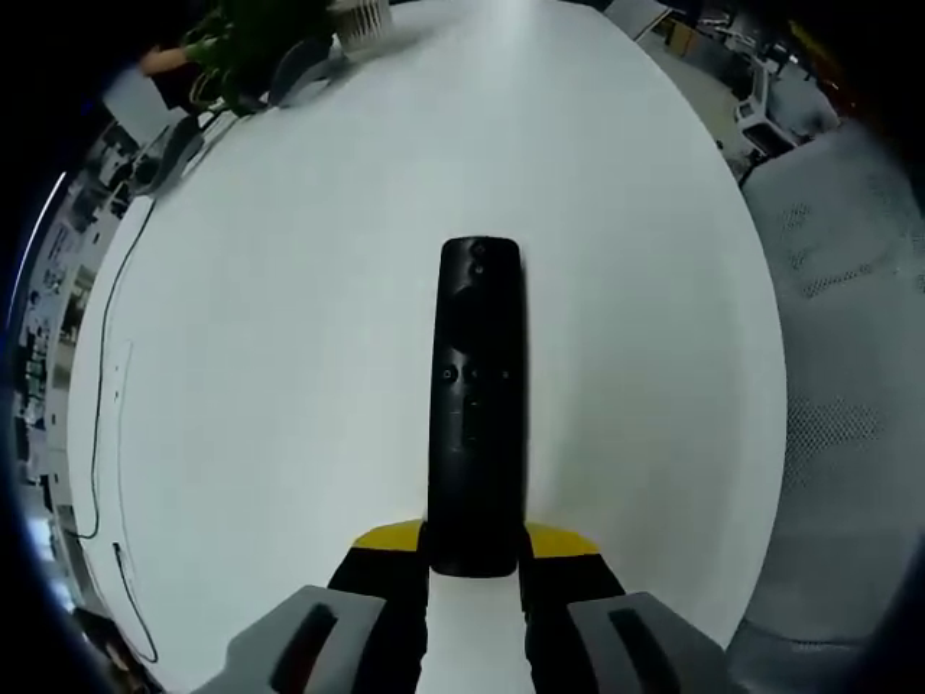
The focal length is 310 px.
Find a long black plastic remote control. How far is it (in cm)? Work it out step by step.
Position in the image: (479, 405)
Edge pixels: (431, 404), (526, 410)
Size in the image = √((526 - 431)² + (410 - 404)²) = 95 px
Physical size ≈ 3.7 cm
Depth = focal length × physical size / size in the image = 310 × 3.7 / 95 = 12.1 cm
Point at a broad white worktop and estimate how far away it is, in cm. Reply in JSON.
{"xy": [289, 376], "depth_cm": 14.2}
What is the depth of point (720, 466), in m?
0.12
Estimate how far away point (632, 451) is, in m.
0.12
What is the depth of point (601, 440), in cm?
12.8
